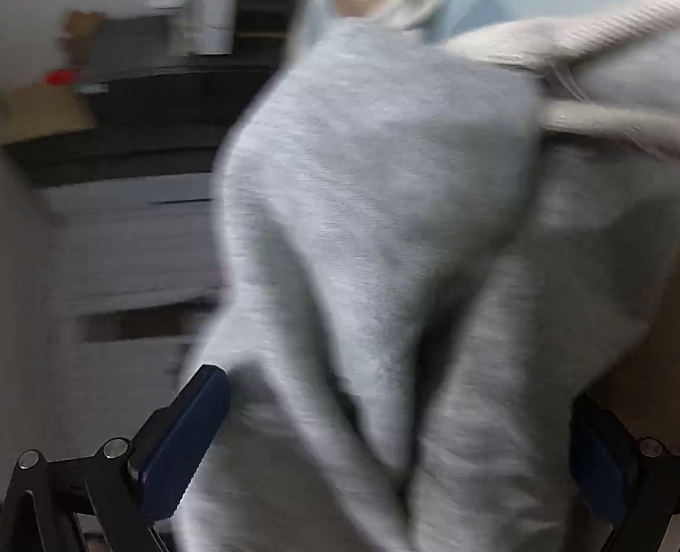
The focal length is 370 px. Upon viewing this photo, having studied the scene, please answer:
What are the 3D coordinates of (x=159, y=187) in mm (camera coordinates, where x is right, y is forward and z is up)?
(-1392, 2499, 650)

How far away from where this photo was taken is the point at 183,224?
2888 millimetres

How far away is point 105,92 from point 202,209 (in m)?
1.575

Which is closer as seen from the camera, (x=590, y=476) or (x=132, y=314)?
(x=590, y=476)

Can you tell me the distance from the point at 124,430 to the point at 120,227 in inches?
68.74

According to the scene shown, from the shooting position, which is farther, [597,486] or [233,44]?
[233,44]

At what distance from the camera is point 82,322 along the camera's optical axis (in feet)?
8.602

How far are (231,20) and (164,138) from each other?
3.373ft

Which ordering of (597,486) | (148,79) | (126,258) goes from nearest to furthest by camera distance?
(597,486) < (148,79) < (126,258)

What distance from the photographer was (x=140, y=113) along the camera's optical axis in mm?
1662

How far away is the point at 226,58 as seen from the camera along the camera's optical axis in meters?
1.457

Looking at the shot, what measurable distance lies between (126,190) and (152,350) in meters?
1.329

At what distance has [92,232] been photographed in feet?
8.723

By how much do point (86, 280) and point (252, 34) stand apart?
8.118ft

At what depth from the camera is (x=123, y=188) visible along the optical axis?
2415 millimetres

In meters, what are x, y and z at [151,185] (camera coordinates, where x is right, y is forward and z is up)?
(-1.448, 2.468, 0.656)

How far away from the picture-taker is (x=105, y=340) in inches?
105.61

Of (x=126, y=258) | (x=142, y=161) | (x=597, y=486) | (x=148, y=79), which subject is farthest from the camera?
(x=126, y=258)

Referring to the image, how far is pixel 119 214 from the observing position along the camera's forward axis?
2704mm

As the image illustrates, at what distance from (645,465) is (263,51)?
188.9 centimetres

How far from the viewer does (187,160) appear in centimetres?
227.8

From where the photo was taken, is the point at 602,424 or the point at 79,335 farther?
the point at 79,335

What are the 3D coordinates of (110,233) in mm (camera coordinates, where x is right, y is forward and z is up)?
(-1999, 2706, 329)
